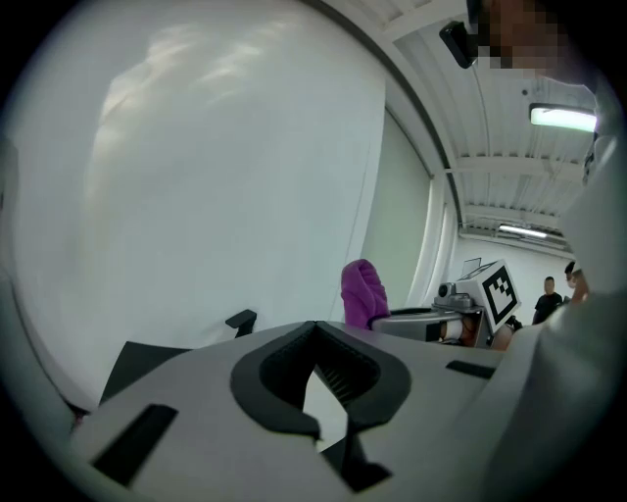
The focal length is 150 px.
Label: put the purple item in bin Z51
please estimate depth for the spot at (258, 251)
Reply in plain English.
=> The z-distance from the camera to the spot at (258, 251) is 45.0 centimeters.
depth of the cloth at (363, 293)
Reply in plain English.
=> The camera is separated from the cloth at (363, 293) by 15.8 centimeters.
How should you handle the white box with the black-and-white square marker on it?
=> Hold it by its edges, keeping the marker uncovered
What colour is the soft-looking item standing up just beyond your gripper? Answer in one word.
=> Purple
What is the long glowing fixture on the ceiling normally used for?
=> Lighting the room
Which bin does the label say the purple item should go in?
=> Bin Z51
